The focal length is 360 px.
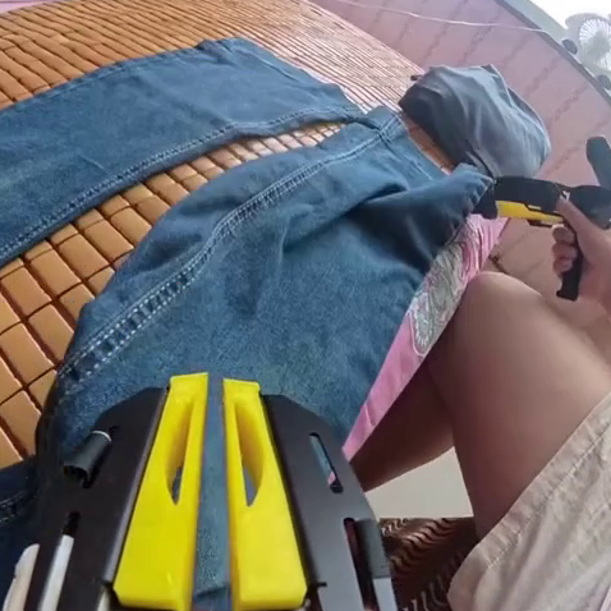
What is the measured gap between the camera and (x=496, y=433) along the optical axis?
1.304ft

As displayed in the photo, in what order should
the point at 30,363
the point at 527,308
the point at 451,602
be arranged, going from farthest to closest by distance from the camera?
the point at 527,308
the point at 451,602
the point at 30,363

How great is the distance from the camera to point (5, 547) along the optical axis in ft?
0.420

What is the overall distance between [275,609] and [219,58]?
0.725 m

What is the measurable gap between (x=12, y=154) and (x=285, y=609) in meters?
0.448

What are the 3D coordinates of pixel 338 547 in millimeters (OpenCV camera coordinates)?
(9, 49, 64)

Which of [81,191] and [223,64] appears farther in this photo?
[223,64]

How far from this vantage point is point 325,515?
7.1 cm

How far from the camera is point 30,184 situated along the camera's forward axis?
27.9 centimetres

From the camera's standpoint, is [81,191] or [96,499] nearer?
[96,499]

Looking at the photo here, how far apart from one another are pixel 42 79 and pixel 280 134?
0.352 metres

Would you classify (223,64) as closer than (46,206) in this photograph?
No

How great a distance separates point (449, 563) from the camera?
16.38 inches

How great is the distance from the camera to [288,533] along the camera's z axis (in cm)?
6.6

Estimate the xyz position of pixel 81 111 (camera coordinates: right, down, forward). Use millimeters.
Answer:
(-255, -254, 359)

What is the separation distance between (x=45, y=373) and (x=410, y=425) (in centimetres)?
54.9

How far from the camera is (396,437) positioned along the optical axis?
61.1 centimetres

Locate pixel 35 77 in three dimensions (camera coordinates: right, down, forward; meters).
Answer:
(-0.357, -0.358, 0.376)

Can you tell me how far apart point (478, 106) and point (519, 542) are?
753mm

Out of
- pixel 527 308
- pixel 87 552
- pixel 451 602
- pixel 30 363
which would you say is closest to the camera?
pixel 87 552

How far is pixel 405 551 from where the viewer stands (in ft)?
1.664

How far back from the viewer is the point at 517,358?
1.402ft

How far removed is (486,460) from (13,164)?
0.630m
